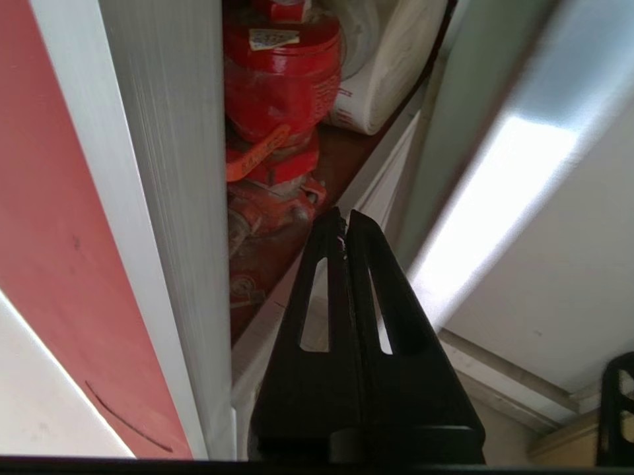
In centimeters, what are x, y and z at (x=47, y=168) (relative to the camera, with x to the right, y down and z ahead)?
(-10.2, -2.6, 15.8)

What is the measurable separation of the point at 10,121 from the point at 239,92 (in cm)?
21.0

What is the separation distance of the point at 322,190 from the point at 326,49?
0.161 m

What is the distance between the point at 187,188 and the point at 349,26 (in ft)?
1.029

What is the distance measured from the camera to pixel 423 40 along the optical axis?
0.621 meters

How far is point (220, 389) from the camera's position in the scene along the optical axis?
1.029ft

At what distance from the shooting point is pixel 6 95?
13.7 centimetres

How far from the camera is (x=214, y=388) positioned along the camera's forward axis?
300mm

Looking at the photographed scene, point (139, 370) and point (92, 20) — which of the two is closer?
point (92, 20)

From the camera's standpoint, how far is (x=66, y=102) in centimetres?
12.5

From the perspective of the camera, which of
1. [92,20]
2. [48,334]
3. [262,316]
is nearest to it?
[92,20]

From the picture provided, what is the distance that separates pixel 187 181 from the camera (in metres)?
0.156

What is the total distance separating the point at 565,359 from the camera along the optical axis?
102.2 cm

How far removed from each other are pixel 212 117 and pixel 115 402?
0.346 m

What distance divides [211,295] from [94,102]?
0.400ft

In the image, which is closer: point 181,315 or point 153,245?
point 153,245

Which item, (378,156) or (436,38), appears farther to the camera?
(436,38)

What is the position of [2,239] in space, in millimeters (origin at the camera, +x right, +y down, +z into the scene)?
(-179, 1, 235)

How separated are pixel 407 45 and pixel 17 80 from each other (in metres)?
0.513

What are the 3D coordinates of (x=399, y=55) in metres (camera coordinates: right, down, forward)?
(0.101, -0.225, 0.531)

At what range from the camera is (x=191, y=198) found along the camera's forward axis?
0.538 feet

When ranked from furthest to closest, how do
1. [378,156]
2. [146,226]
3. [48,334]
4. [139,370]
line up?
[378,156]
[48,334]
[139,370]
[146,226]

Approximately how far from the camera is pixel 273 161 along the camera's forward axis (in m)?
0.391
